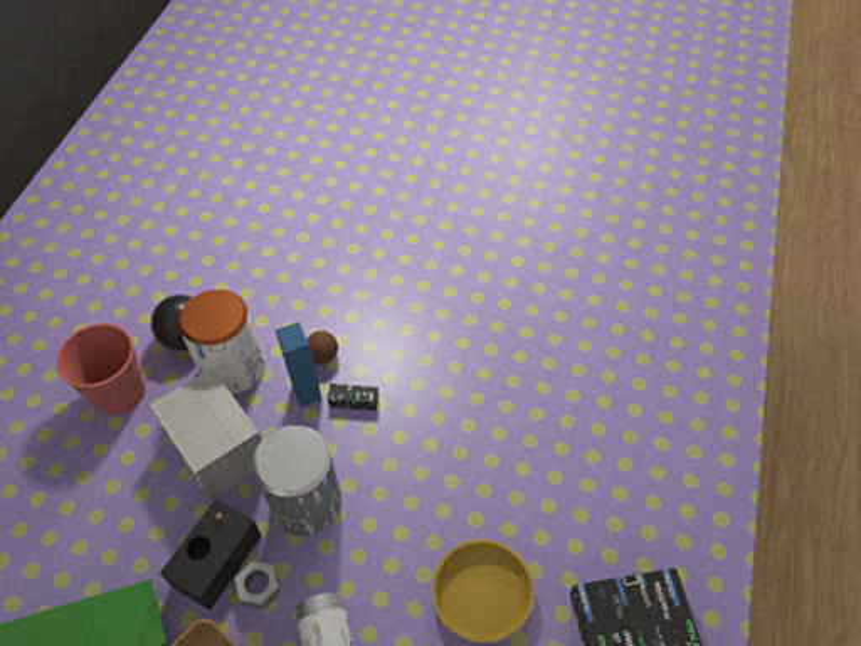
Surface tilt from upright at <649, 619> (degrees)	90 degrees
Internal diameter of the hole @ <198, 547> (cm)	2.5 centimeters
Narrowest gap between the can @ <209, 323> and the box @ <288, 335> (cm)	3.7 centimeters
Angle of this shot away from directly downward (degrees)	35 degrees
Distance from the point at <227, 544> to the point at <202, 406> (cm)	14.7 centimeters
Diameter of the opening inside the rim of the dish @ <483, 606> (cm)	9.2 centimeters
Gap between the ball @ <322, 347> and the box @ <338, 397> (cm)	3.0 centimeters
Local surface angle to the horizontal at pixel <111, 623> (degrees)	12 degrees
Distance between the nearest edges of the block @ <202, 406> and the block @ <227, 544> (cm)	2.2 centimeters
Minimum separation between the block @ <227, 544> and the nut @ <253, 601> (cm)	0.9 centimeters
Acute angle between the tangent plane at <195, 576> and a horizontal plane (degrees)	0 degrees
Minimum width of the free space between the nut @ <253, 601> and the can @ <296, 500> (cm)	3.9 centimeters
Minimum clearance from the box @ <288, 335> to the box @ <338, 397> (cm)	0.9 centimeters
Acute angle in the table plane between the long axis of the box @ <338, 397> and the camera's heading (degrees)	84 degrees
